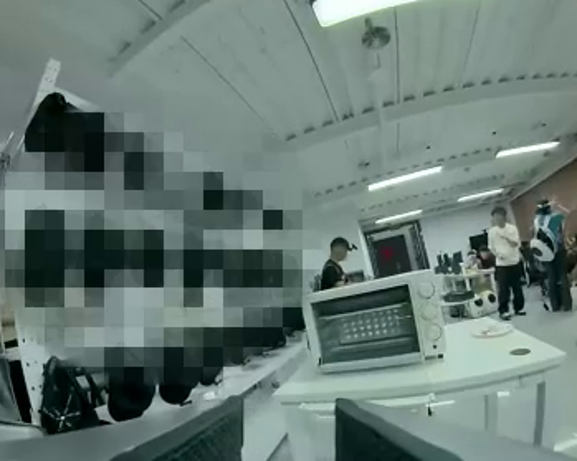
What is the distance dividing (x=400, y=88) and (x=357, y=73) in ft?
1.904

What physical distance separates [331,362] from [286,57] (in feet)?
7.320

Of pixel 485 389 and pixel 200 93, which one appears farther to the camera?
pixel 200 93

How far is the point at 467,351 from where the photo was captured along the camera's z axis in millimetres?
608

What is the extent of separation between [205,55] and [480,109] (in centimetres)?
328.5

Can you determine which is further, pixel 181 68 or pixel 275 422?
pixel 181 68

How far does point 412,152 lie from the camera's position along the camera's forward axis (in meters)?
3.797

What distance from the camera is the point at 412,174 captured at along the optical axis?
366.0 centimetres

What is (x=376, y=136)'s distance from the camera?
10.736 ft

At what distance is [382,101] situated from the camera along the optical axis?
2.616 m

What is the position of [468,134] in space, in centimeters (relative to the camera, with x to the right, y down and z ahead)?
(273.4, -156.6, 335.4)

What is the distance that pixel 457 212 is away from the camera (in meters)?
4.690

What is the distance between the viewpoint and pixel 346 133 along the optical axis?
2833 mm

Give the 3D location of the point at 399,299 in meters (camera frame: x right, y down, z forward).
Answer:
(0.333, 0.198, 0.687)

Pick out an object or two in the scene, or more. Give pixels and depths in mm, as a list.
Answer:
- oven [376,321]: 704 mm

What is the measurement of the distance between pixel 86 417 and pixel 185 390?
36.2 cm

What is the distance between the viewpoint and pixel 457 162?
13.213 ft
